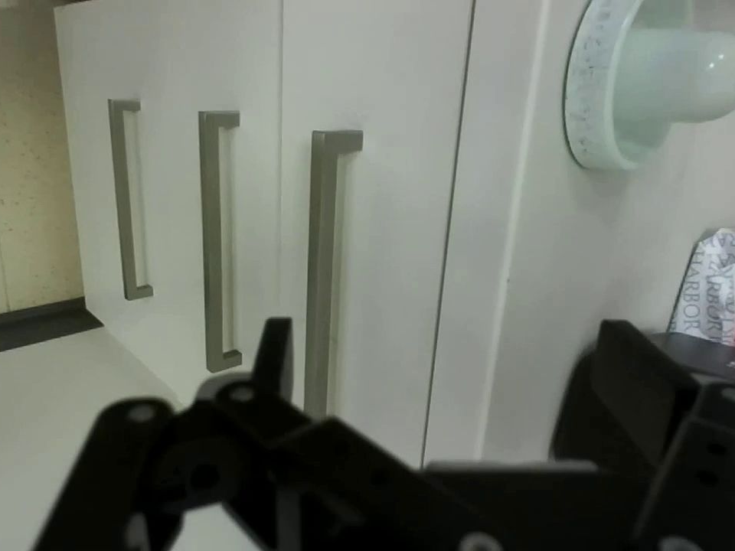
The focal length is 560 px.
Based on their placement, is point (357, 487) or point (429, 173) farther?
point (429, 173)

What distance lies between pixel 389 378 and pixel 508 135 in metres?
0.177

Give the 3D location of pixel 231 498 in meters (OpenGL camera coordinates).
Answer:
(-0.028, -0.046, -0.114)

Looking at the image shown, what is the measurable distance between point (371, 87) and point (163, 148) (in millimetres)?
347

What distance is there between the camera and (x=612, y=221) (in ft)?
1.238

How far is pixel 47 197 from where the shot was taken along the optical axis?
0.984m

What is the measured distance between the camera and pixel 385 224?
1.163ft

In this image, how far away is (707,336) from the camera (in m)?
0.514

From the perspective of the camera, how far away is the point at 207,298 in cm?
50.9

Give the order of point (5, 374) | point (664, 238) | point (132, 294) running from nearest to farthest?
point (664, 238)
point (132, 294)
point (5, 374)

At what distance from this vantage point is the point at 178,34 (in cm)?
53.4

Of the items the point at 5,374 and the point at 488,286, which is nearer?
the point at 488,286

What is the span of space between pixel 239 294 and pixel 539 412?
0.927ft

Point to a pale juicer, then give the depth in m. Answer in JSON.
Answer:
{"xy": [654, 85], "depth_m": 0.278}

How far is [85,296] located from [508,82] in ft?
3.002

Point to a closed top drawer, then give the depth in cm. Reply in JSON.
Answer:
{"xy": [386, 230], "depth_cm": 35.6}

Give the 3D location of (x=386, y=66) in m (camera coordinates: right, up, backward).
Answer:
(0.011, 0.124, -0.334)

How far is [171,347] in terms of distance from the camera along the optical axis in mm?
703

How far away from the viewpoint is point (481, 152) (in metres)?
0.291
